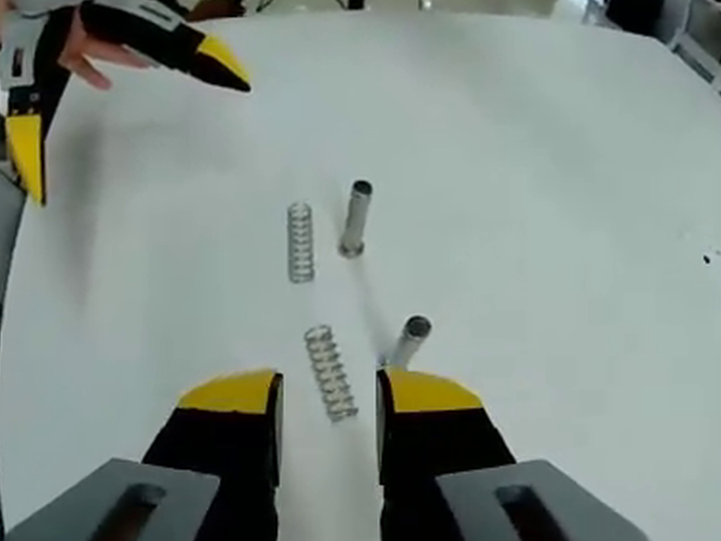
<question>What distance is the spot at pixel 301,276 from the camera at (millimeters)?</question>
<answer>Approximately 246 mm.</answer>
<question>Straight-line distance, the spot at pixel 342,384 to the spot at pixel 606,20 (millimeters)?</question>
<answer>Approximately 4679 mm.</answer>
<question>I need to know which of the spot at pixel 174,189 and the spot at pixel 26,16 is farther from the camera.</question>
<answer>The spot at pixel 174,189.</answer>
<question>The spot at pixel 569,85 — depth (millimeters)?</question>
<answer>Approximately 450 mm.</answer>
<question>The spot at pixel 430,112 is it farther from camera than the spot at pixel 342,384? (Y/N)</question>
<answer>Y.</answer>
